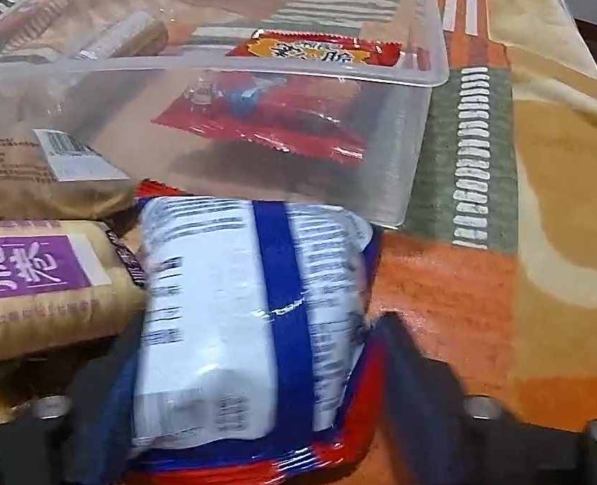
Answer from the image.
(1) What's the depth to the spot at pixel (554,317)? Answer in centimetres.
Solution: 14.4 centimetres from the camera.
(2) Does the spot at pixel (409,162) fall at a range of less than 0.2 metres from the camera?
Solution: yes
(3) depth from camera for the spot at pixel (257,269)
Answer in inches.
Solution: Maybe 4.2 inches.
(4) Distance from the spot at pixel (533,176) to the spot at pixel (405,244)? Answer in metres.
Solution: That's roughly 0.078 metres.
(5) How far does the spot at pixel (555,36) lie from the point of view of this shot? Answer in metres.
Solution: Depth: 0.388 metres.
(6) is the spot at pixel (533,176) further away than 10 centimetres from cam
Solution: yes
